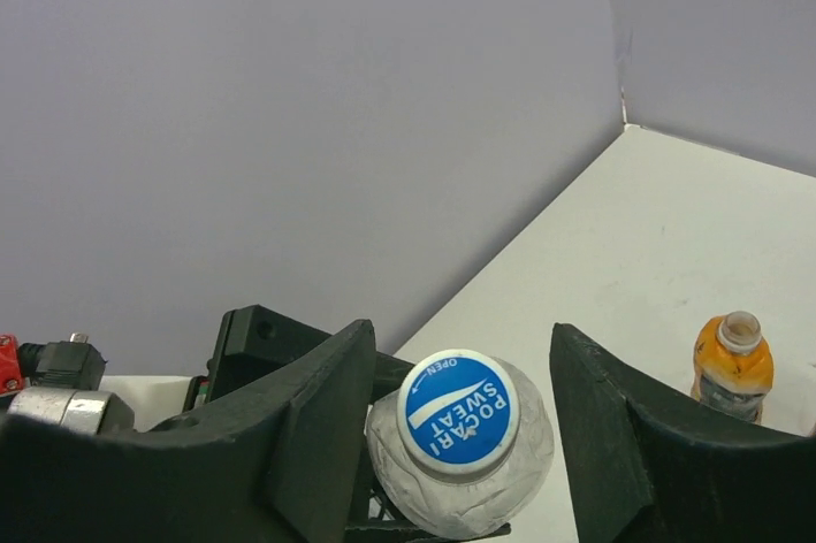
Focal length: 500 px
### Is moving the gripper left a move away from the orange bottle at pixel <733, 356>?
yes

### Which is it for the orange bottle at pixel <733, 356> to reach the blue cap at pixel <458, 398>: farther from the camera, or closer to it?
closer

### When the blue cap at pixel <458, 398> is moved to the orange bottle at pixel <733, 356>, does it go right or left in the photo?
right

